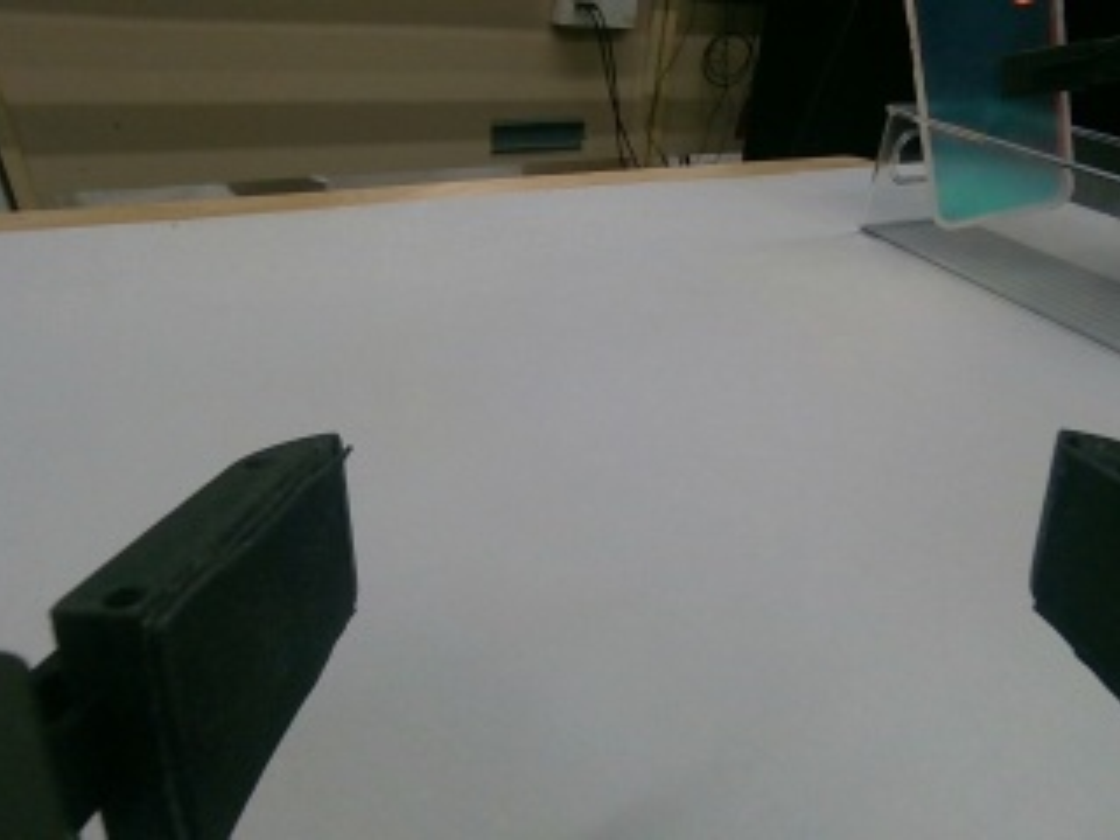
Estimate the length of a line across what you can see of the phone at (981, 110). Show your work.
Real span ≈ 7.4 cm
Opposite edges: (921, 114), (1064, 105)
Span in the image = √((1064 - 921)² + (114 - 105)²) = 143 px
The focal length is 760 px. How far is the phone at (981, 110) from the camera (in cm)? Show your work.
Depth = focal length × real span / span in the image = 760 × 7.4 / 143 = 39.3 cm
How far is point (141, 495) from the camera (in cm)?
20.7
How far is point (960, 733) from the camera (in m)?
0.17
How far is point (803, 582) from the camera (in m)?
0.20
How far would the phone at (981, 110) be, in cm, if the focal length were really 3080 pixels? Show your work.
Depth = focal length × real span / span in the image = 3080 × 7.4 / 143 = 159.4 cm
